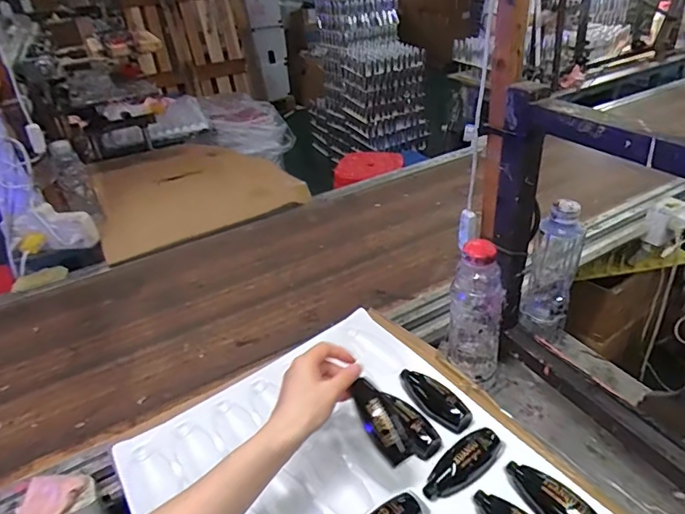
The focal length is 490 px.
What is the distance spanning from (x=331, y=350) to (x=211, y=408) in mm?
210

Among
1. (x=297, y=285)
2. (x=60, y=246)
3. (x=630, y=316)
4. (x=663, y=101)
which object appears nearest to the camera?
(x=297, y=285)

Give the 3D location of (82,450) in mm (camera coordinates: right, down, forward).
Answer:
(-356, 265, 695)

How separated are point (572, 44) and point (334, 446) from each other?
7.066 ft

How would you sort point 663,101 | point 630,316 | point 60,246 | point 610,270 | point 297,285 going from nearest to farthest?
point 297,285 < point 60,246 < point 610,270 < point 630,316 < point 663,101

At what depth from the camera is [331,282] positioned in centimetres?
96.2

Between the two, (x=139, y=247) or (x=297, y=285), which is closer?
(x=297, y=285)

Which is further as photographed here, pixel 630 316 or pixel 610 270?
pixel 630 316

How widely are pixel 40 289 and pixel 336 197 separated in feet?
2.29

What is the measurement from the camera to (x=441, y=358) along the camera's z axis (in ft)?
2.22

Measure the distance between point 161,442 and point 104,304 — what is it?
47.4 cm

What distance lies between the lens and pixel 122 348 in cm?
87.2

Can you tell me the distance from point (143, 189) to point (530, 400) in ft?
3.83

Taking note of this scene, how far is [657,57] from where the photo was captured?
2.27m

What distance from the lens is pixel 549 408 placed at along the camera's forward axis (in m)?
0.61

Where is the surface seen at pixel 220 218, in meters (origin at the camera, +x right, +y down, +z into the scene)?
(-0.308, -0.100, 1.246)

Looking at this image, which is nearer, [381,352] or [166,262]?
[381,352]

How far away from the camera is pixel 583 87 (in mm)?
1944

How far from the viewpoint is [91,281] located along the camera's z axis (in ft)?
3.49

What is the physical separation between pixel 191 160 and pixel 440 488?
4.041ft

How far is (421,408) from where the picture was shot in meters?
0.59

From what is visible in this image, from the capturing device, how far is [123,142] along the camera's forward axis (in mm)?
1751

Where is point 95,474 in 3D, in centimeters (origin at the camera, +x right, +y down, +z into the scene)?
(-32.2, 28.3, 66.2)
